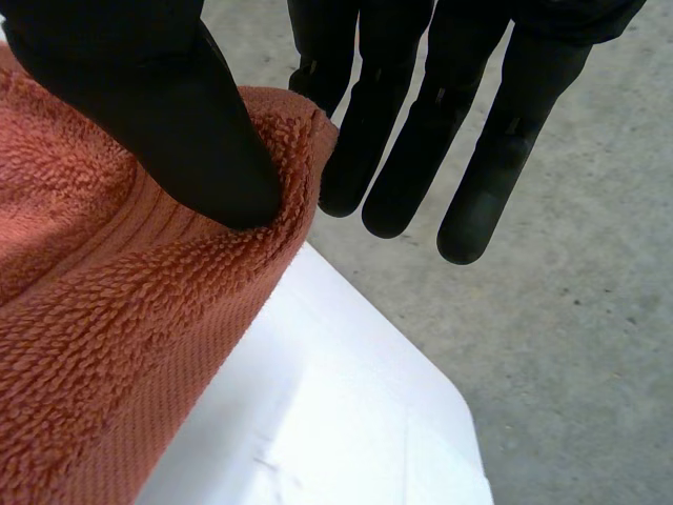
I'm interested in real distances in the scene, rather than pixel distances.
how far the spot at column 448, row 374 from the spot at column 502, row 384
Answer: approx 3 inches
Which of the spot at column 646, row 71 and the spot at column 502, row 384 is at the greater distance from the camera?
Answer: The spot at column 502, row 384 lies farther out.
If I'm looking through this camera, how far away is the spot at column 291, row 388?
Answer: About 13 inches from the camera.
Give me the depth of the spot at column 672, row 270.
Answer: The spot at column 672, row 270 sits about 21 inches away.
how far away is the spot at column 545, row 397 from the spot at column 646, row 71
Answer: It comes to 18 inches.
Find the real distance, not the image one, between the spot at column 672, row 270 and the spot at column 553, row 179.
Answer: I get 8 inches.
